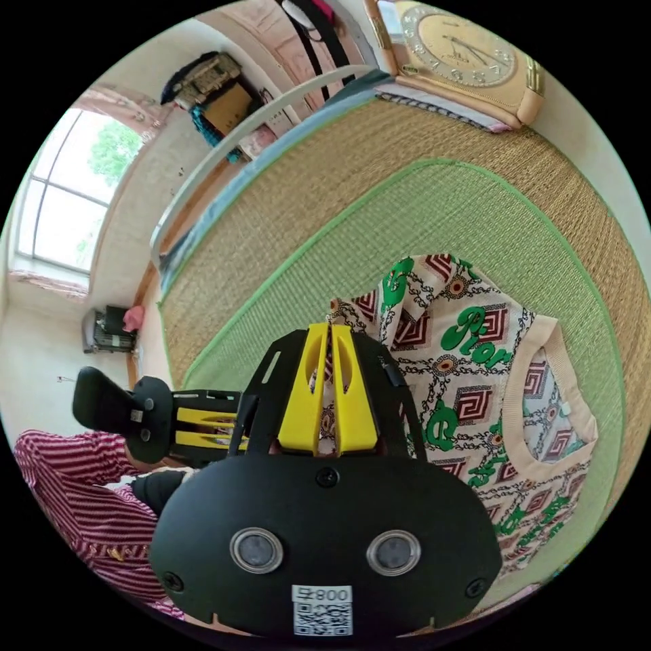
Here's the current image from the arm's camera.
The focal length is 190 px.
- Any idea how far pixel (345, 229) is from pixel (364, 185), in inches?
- ~4.1 in
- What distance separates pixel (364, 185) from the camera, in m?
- ~0.291 m
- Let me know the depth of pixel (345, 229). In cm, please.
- ~29.7 cm
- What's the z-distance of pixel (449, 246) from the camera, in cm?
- ~22.9 cm
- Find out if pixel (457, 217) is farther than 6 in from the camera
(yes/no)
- yes
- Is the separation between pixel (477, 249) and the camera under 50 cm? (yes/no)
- yes
